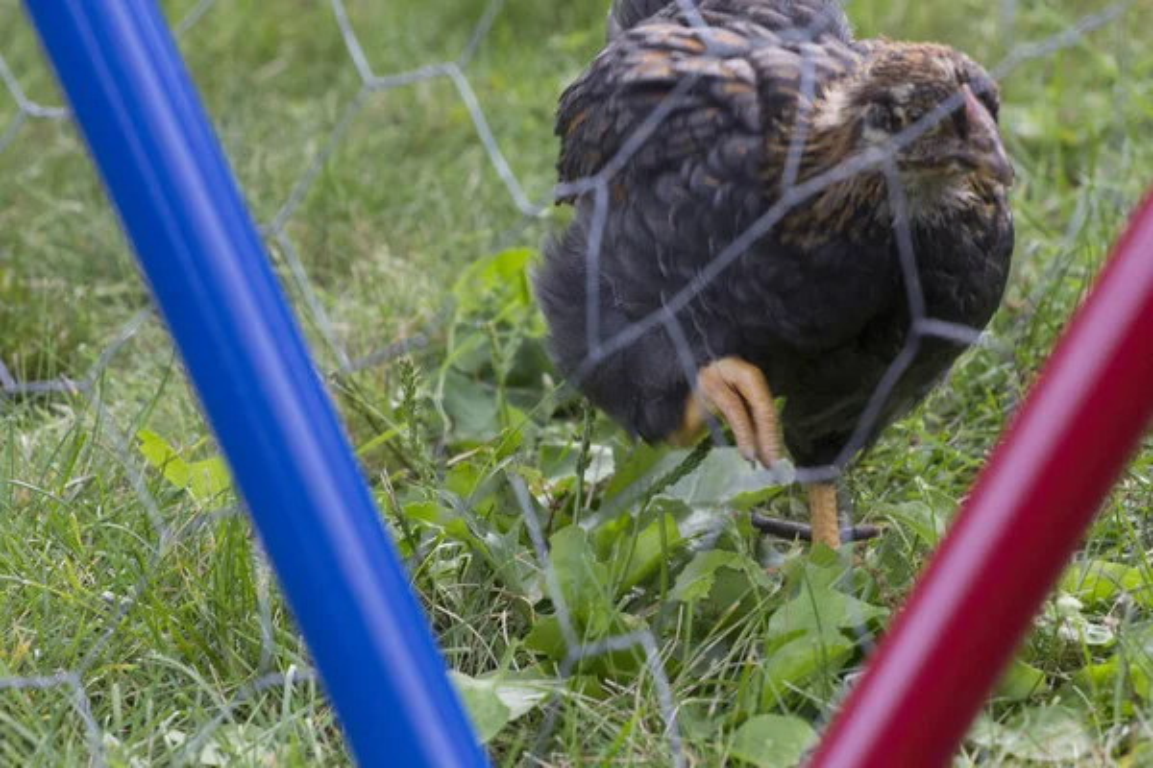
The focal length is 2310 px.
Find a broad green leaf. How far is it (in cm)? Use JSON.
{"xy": [819, 613], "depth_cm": 95.6}
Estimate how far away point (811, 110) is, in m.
0.992
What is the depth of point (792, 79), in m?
1.006
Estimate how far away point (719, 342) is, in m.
1.020
